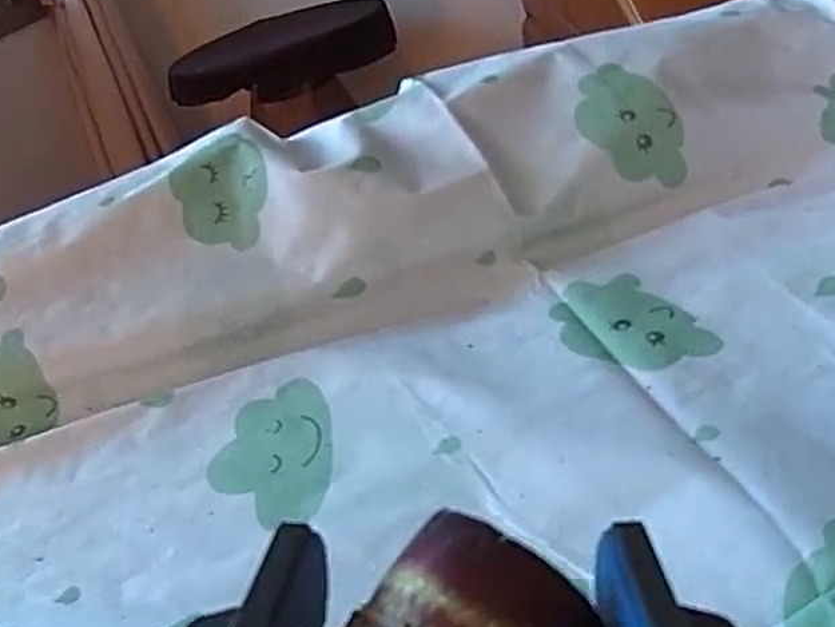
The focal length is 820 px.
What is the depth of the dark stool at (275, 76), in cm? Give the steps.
True size ~ 49.2 cm
Opposite edges: (208, 103), (395, 29)
Apparent size = sqrt((395 - 208)**2 + (103 - 29)**2) = 201 px
Depth = focal length * true size / apparent size = 820 * 49.2 / 201 = 200.7 cm
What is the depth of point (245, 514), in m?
0.24
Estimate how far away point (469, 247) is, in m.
0.32
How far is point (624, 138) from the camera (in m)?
0.33
